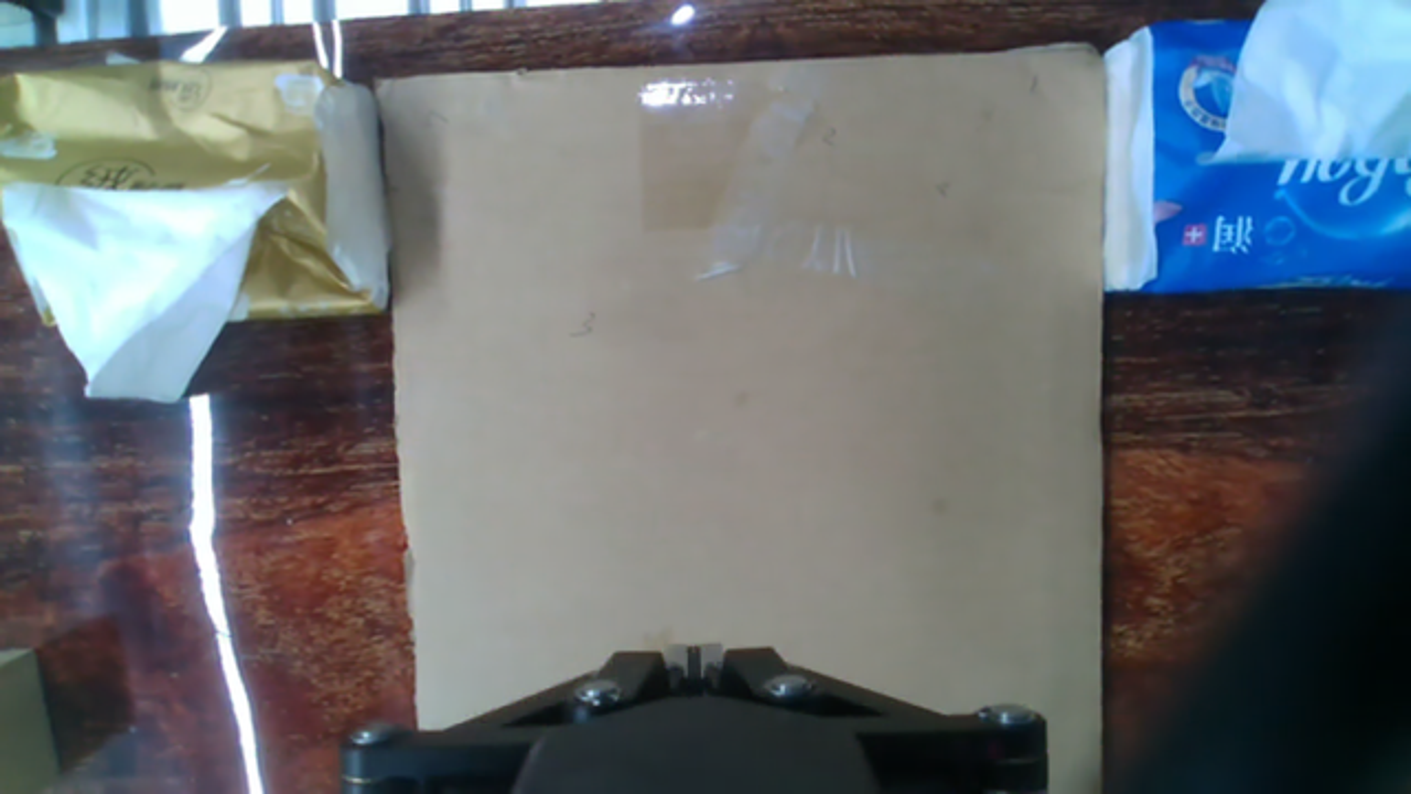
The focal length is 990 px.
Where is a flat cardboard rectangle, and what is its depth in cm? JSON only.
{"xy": [750, 378], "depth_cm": 40.5}
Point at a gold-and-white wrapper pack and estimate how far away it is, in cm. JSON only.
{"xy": [179, 199], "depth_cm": 35.6}
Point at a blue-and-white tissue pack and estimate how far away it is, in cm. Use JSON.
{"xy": [1257, 153], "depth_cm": 35.0}
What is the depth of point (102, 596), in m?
0.432
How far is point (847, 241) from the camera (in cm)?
39.9
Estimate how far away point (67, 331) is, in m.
0.396
